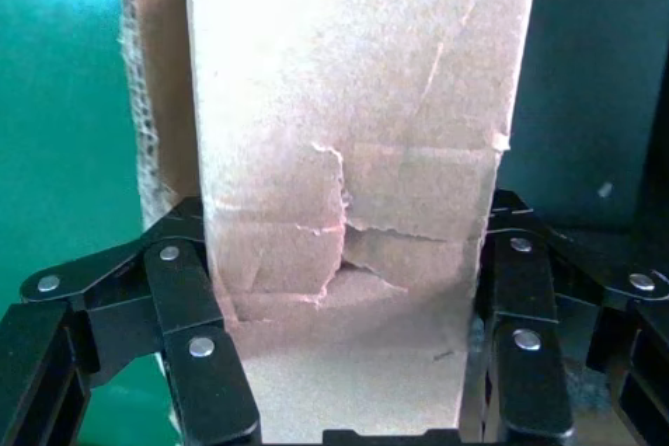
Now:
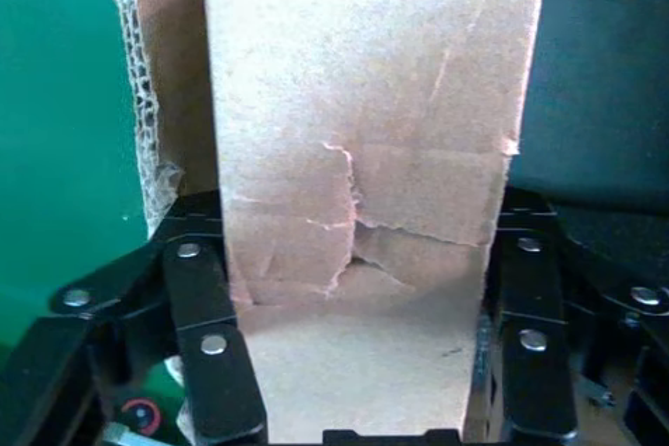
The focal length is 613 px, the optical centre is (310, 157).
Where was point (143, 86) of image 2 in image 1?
[145, 123]
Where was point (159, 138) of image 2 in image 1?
[158, 165]
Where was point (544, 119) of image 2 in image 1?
hidden
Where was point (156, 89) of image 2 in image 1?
[155, 125]
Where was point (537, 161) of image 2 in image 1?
hidden
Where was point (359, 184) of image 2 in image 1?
moved
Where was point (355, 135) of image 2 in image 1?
moved
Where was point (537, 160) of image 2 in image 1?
hidden
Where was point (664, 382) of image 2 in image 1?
on the gripper
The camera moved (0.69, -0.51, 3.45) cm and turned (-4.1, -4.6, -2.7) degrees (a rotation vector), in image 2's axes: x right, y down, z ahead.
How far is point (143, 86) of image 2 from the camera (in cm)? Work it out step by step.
Same point in image 1: (145, 123)
Lens distortion: small
Corrected for the turn = (145, 123) rotated by (4.1, 4.6, 2.7) degrees = (199, 73)
Parallax in x = 199 − 143 = 56 px
Pixels from centre = 199 − 310 = -111 px
Depth = (focal length × move right − pixels from centre × move ahead) / parallax = (613 × 0.69 − (-111) × 3.45) / 56 = (422.97 − (-382.95)) / 56 = 805.92 / 56 = 14.4 cm
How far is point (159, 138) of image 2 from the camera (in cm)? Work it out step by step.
Same point in image 1: (158, 165)
Lens distortion: small
Corrected for the turn = (158, 165) rotated by (4.1, 4.6, 2.7) degrees = (210, 115)
Parallax in x = 210 − 159 = 51 px
Pixels from centre = 210 − 310 = -100 px
Depth = (focal length × move right − pixels from centre × move ahead) / parallax = (613 × 0.69 − (-100) × 3.45) / 51 = (422.97 − (-345)) / 51 = 767.97 / 51 = 15.1 cm
